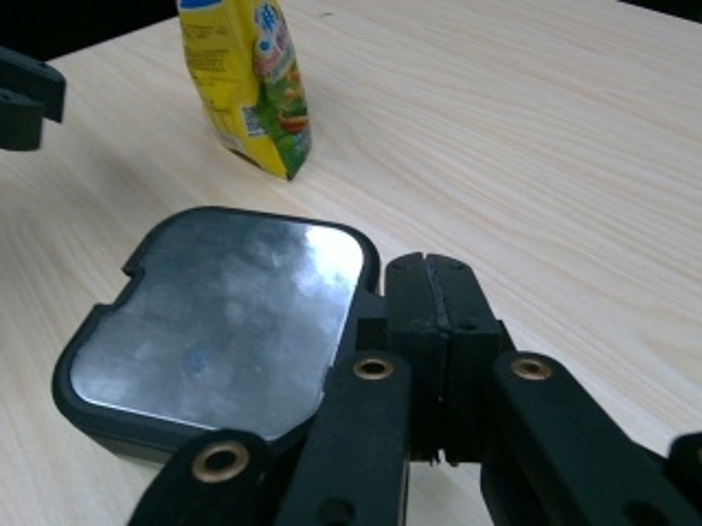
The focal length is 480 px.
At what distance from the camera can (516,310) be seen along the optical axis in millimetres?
225

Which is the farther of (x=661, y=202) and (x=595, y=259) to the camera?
(x=661, y=202)

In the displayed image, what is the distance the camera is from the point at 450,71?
14.83 inches

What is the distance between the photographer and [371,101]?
13.96 inches

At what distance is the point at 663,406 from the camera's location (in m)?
0.188

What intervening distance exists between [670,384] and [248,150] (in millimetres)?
253

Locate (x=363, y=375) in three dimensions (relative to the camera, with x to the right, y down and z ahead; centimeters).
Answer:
(0.2, 1.6, 6.9)

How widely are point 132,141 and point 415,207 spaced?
20.7 cm

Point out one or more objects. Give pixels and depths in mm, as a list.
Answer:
- lid (218, 321): 125 mm

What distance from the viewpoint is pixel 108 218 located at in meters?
0.290

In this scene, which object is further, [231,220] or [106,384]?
[231,220]

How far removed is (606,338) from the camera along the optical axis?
21.1cm

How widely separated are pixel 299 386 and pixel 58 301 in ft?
0.639

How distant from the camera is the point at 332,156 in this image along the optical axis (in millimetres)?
314

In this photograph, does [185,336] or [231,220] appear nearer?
[185,336]

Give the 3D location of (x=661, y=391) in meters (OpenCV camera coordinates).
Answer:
(0.132, 0.055, 0.193)

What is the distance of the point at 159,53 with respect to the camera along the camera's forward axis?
1.410ft
